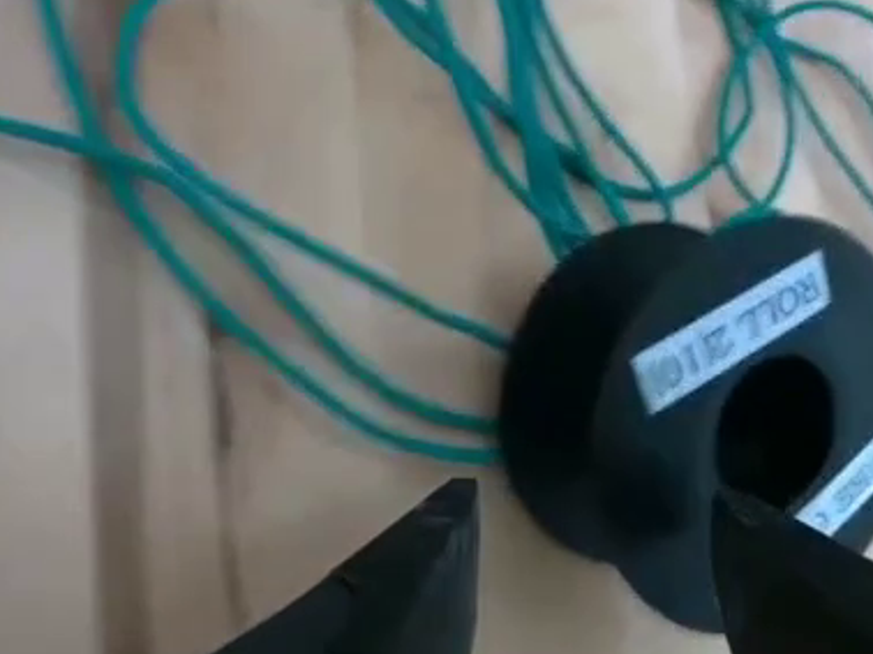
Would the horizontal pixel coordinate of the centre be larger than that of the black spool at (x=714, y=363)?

no

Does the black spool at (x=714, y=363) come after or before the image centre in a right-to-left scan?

before

